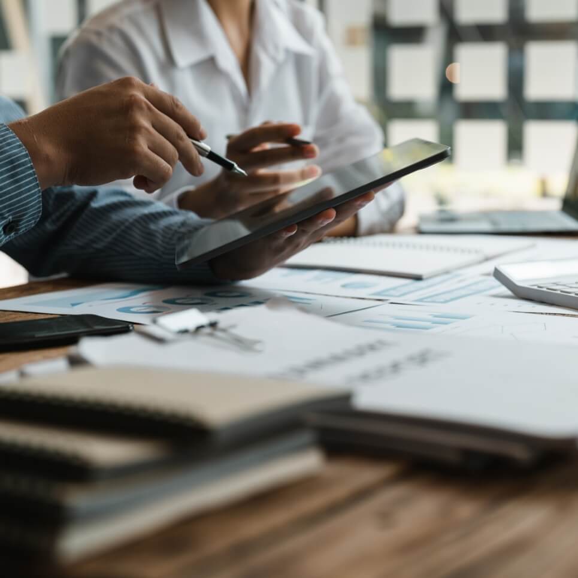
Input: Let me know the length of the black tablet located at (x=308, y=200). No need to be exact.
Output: about 226 mm
